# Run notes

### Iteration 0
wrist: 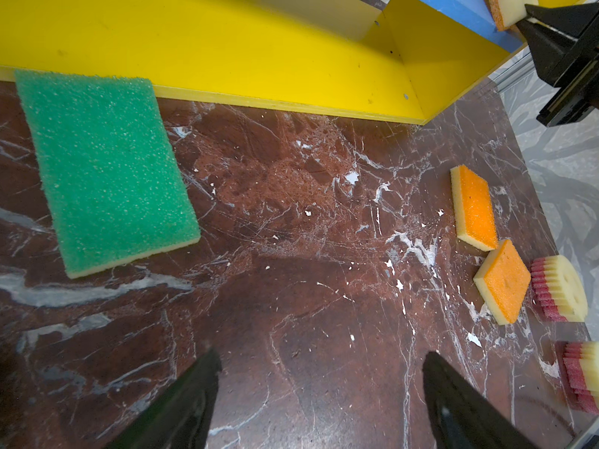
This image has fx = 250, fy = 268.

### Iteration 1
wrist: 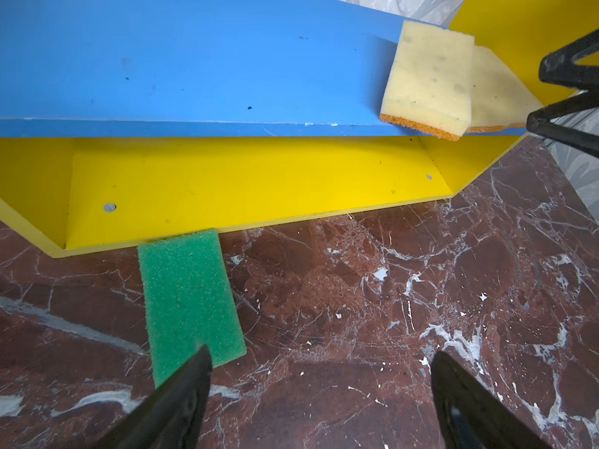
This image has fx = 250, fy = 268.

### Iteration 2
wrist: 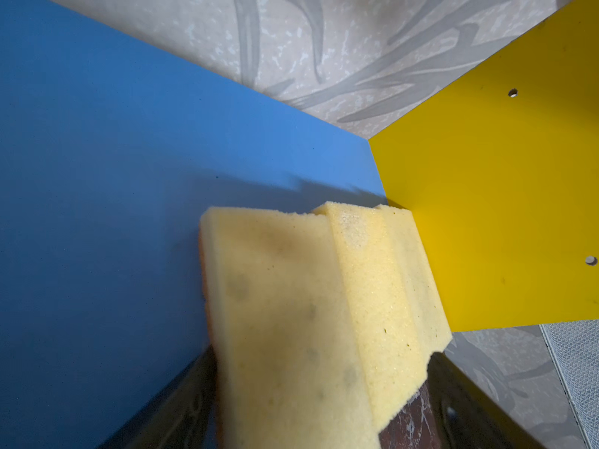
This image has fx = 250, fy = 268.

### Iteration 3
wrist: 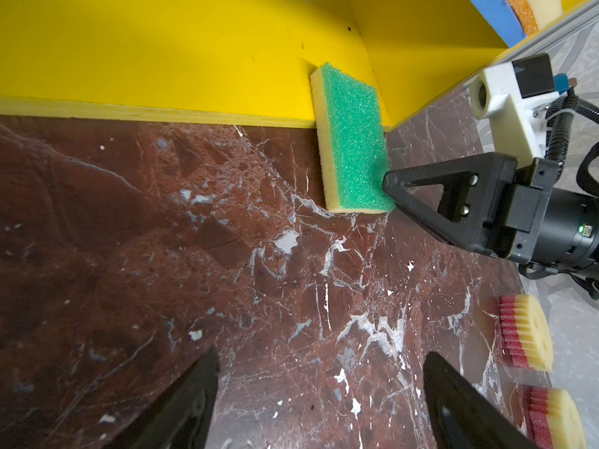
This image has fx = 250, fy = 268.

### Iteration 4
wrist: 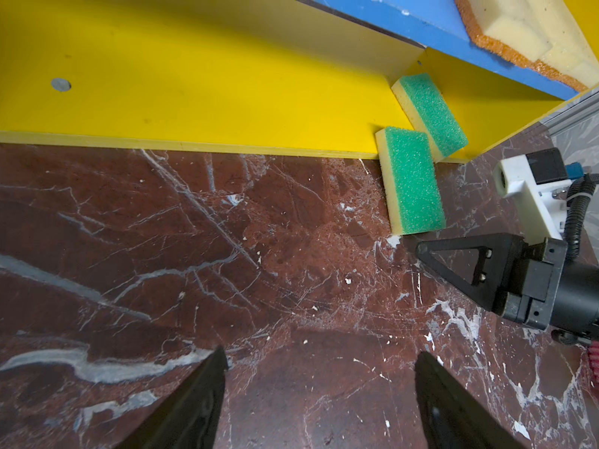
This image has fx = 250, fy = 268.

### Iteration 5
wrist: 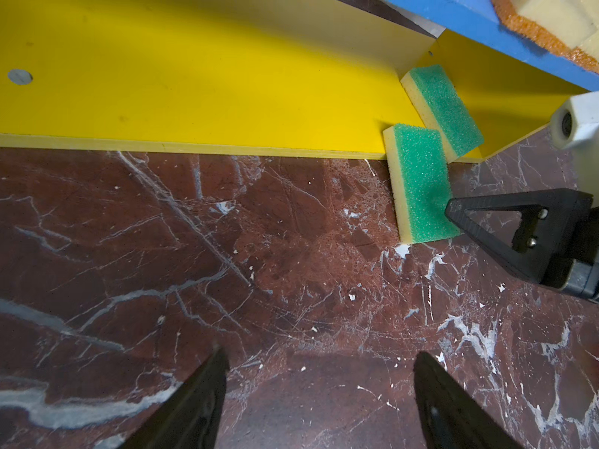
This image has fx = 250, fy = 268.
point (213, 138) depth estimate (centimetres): 19.6
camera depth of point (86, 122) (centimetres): 16.7
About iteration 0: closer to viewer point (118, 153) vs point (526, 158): point (118, 153)
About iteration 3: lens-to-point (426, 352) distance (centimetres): 24.6
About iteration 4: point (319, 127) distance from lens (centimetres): 26.7
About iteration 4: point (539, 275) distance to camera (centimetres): 17.5
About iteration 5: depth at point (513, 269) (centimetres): 18.4
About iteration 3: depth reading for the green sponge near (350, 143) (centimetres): 20.9
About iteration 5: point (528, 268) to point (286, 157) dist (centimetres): 20.7
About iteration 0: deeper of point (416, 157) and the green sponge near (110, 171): point (416, 157)
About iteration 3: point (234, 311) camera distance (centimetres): 15.2
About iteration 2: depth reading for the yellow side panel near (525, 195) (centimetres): 18.2
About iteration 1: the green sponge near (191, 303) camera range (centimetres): 23.0
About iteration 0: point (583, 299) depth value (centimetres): 40.2
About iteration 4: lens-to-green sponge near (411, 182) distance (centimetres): 27.6
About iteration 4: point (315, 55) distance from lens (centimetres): 29.9
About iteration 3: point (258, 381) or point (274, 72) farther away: point (274, 72)
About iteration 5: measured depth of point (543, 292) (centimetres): 32.1
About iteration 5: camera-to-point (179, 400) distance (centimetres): 7.3
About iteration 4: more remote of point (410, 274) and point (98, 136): point (410, 274)
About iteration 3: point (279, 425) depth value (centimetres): 15.0
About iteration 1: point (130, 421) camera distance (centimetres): 6.7
